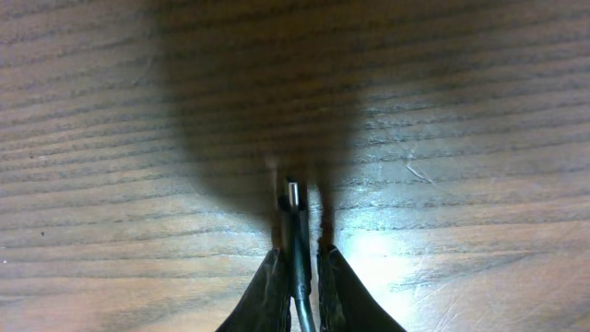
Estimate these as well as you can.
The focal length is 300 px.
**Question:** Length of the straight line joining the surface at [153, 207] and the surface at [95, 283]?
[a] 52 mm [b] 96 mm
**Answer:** a

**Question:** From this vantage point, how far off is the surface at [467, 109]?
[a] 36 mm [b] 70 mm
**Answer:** b

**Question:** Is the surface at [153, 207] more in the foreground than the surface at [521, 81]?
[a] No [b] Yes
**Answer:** a

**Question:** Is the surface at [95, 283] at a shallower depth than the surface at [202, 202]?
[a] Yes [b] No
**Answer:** b

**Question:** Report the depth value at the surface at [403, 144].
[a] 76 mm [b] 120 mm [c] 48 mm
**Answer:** a

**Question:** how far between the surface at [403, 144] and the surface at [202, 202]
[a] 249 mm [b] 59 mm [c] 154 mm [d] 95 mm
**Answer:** b

